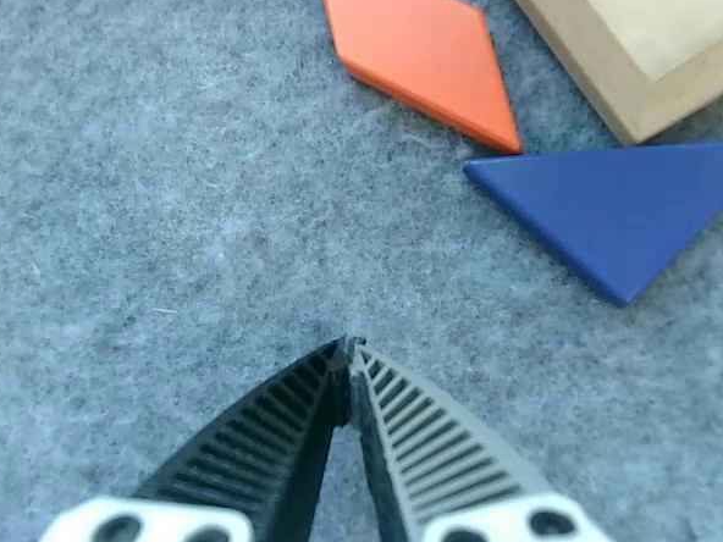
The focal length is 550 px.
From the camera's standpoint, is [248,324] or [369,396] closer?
[369,396]

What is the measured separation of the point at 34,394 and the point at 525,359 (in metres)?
0.13

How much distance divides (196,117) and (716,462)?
0.15m

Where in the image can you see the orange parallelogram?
(414, 49)

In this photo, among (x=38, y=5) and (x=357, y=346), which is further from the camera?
(x=38, y=5)

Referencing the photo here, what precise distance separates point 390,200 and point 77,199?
8.7cm

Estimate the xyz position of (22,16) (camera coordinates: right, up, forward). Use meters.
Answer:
(-0.099, 0.074, 0.162)

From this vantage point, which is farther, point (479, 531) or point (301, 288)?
point (301, 288)

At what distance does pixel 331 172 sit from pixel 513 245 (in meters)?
0.05

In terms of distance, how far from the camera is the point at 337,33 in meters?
0.13

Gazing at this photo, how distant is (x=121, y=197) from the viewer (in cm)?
15.2

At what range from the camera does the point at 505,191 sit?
0.408ft

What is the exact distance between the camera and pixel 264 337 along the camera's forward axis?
0.14m

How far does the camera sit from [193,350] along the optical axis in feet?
0.47

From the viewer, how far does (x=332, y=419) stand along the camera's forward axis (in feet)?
0.39

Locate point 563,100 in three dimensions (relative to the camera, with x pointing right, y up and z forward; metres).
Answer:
(0.048, 0.041, 0.132)

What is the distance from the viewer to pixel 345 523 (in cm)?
13.4

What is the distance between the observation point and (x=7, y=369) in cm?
15.5

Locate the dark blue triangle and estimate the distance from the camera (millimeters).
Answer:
[628,208], 118 millimeters
